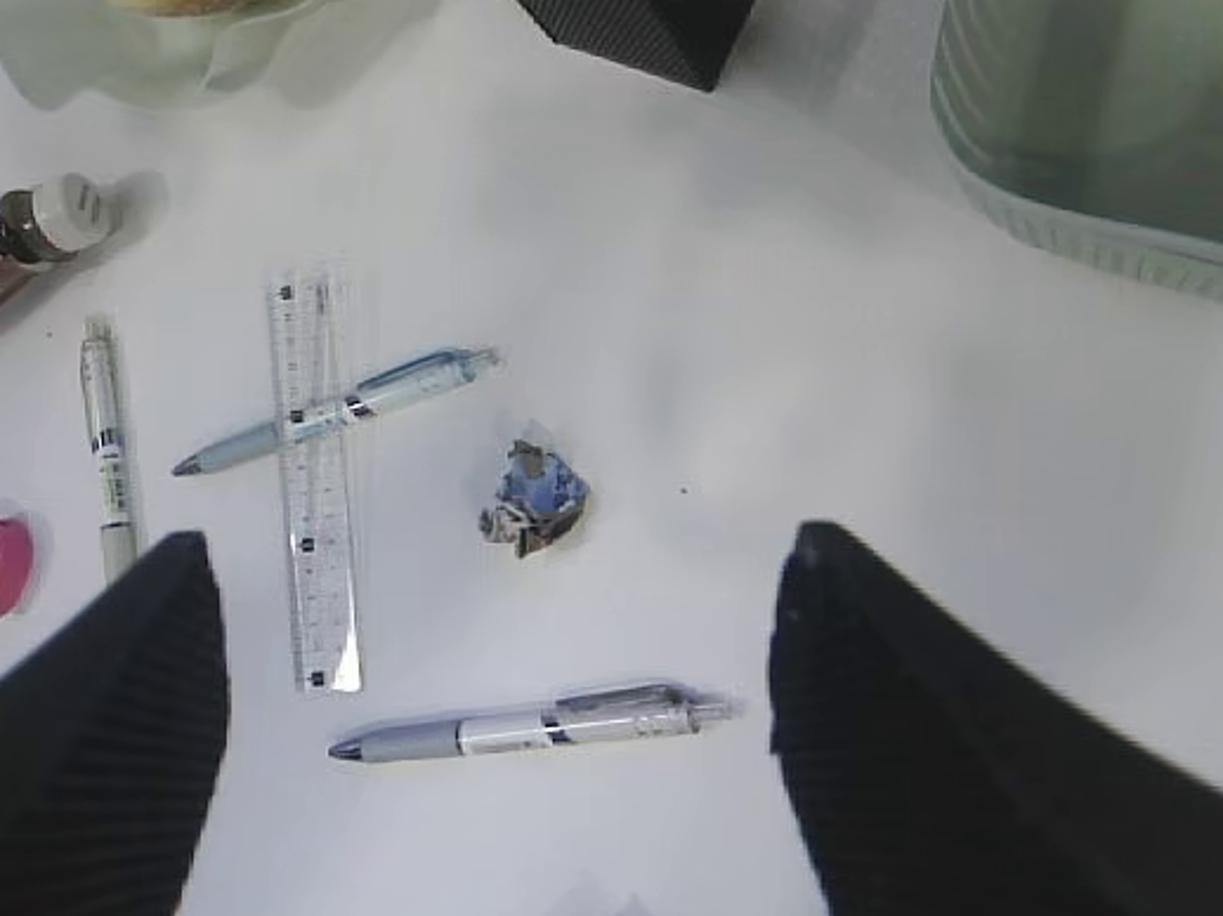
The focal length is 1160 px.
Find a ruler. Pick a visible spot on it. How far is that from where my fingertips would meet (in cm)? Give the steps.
Where the fingertips would meet: pixel (489, 558), depth ≈ 12.1 cm
Ruler: pixel (303, 296), depth ≈ 48.3 cm
Forward = object depth − fingertip depth = 48.3 − 12.1 = 36.2 cm
Right of the fingertips ≈ -8.1 cm
Down from the fingertips ≈ -3.3 cm
Straight-line distance = √(forward² + right² + down²) = √(36.2² + (-8.1)² + (-3.3)²) = 37.2 cm
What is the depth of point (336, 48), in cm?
50.5
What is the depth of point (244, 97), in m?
0.521
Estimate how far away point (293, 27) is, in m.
0.517
